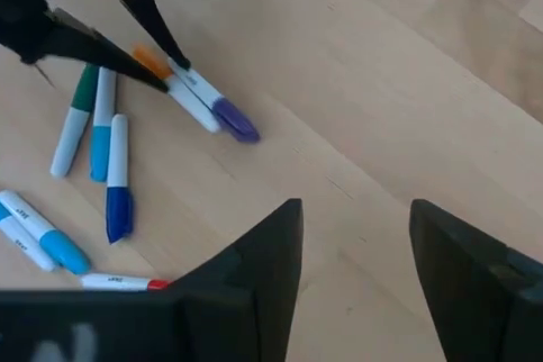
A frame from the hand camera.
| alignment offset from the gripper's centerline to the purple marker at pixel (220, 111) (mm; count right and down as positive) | (-80, +0) |
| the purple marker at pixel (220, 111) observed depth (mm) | 244 |
